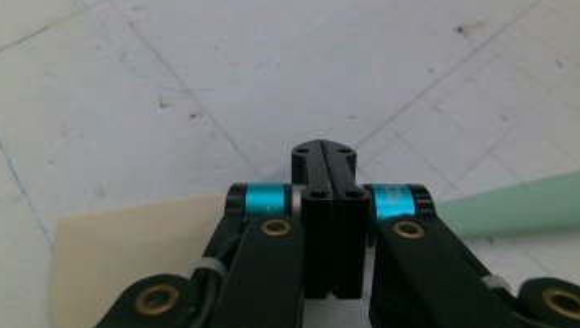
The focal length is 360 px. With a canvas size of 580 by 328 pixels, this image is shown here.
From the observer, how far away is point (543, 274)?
0.105m

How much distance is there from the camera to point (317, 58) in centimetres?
14.2

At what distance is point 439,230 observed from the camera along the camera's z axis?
0.076 meters

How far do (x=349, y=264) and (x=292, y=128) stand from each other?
0.201 feet

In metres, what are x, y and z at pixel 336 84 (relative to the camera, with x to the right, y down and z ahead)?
(0.018, -0.031, 0.136)

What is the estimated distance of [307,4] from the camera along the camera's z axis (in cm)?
15.6

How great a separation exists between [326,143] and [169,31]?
0.308ft

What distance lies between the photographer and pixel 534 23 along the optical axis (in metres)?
0.150

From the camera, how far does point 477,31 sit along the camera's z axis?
14.8 centimetres

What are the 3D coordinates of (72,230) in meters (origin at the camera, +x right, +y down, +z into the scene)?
(-0.068, 0.021, 0.111)

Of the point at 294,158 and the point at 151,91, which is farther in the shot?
the point at 151,91

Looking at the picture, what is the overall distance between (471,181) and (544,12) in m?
0.094

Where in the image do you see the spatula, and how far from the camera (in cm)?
(546, 204), 11.1 cm

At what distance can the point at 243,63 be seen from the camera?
141 mm

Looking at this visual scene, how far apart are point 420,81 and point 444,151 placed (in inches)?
1.21

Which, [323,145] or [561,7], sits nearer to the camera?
[323,145]

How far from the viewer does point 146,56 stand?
0.469 feet

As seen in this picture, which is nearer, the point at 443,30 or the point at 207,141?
the point at 207,141
